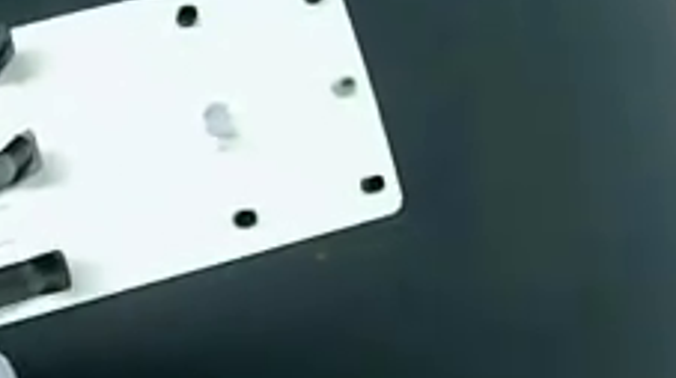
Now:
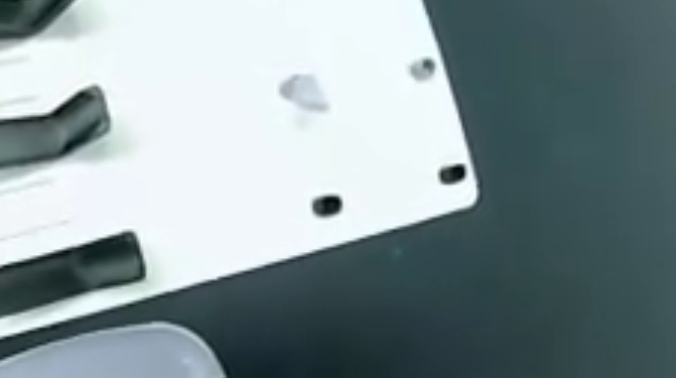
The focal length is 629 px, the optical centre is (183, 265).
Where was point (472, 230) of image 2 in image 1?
[395, 237]
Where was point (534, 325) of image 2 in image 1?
[464, 326]
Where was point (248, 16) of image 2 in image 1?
[173, 52]
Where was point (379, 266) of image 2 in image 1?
[303, 270]
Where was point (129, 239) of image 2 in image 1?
[57, 256]
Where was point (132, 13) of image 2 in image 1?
[72, 57]
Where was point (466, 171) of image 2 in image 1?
[386, 181]
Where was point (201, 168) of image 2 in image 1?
[130, 190]
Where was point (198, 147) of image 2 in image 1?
[127, 172]
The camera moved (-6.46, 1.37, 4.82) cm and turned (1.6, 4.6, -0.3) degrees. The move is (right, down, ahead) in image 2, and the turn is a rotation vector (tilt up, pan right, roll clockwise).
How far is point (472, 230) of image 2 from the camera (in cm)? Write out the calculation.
Same point in image 1: (395, 237)
Lens distortion: too large to triangulate
Depth by eye ≈ 33.2 cm
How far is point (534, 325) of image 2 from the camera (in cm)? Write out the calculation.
Same point in image 1: (464, 326)
Lens distortion: too large to triangulate
Depth by eye ≈ 34.3 cm
